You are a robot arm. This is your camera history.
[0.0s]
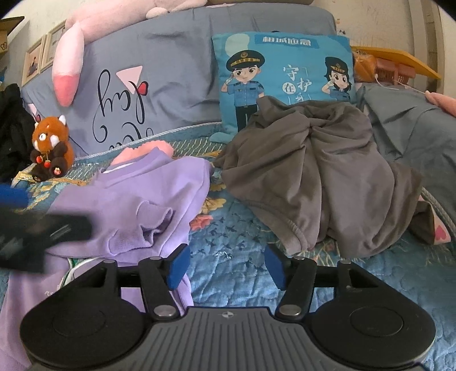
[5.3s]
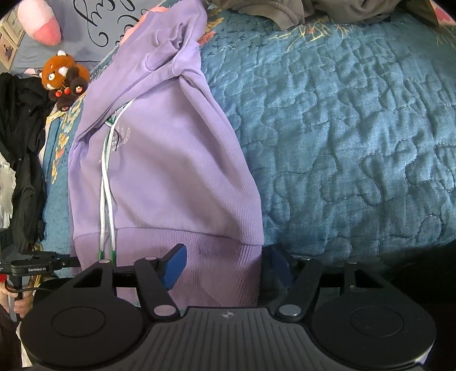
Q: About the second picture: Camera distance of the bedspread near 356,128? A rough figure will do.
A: Roughly 5 in.
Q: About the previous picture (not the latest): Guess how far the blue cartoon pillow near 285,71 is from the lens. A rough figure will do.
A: Its depth is about 18 in.
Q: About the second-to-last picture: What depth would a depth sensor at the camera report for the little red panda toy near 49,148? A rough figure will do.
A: I'd estimate 20 in.
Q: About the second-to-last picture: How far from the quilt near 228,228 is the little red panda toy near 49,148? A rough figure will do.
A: I'd say 27 in.
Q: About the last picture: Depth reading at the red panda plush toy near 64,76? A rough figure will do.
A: Depth: 20 in.
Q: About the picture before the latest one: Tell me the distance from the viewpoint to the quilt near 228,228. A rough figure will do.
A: 11 in or so.
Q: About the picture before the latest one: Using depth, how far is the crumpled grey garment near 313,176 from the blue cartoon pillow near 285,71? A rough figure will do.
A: I get 15 in.
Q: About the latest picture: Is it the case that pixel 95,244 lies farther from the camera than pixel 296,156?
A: yes
